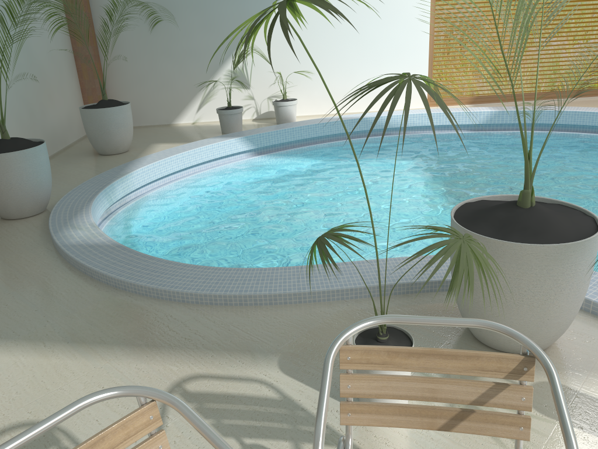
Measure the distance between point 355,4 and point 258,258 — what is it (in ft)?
18.5

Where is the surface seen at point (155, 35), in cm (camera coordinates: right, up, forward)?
(-232, 304, 836)

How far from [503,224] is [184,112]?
7.33 m

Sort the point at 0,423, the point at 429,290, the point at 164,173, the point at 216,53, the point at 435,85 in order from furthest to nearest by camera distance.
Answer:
the point at 216,53 → the point at 164,173 → the point at 429,290 → the point at 0,423 → the point at 435,85

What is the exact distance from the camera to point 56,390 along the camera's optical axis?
97.2 inches

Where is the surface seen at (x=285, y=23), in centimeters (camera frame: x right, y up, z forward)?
(-4, 56, 144)

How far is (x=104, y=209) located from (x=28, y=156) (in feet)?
2.98

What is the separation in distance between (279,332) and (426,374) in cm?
82

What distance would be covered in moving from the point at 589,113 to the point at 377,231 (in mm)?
4877

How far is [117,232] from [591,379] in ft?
13.7

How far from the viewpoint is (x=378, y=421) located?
1.56 meters

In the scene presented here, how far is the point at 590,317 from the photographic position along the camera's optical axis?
110 inches

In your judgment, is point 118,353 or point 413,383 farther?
point 118,353

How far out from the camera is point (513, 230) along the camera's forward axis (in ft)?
7.58

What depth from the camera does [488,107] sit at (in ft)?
27.4

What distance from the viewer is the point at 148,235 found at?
494 cm

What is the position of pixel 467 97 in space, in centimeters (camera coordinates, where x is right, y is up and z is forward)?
(296, 222, 909)

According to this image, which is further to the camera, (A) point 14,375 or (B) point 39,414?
(A) point 14,375

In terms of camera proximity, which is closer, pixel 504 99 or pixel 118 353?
pixel 118 353

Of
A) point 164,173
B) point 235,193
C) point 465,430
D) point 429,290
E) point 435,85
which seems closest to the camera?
point 465,430

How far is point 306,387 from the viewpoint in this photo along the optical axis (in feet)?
7.83

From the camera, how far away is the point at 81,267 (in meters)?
3.64

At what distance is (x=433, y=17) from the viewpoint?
8.58 meters
